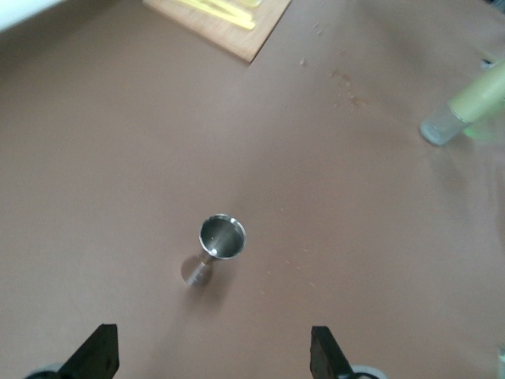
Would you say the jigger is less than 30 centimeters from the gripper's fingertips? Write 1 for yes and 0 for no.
1
